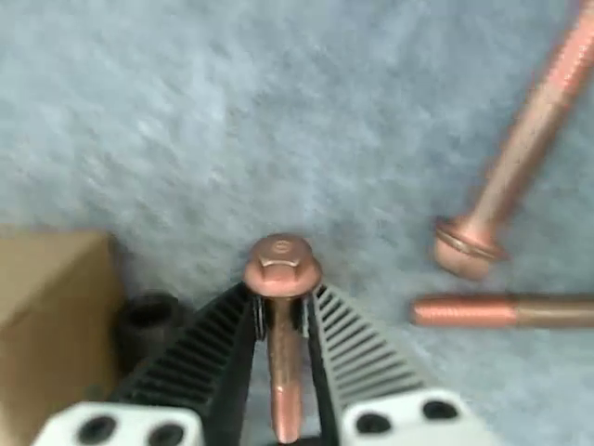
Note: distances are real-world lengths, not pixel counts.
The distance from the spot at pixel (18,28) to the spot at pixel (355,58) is 0.08 m.
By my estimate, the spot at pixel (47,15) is 0.09 m from the camera.
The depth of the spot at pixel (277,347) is 0.12 m.
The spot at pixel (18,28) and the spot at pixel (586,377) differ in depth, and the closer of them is the spot at pixel (18,28).
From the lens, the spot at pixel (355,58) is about 0.10 m away.
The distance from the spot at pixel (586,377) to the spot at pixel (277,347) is 0.11 m.
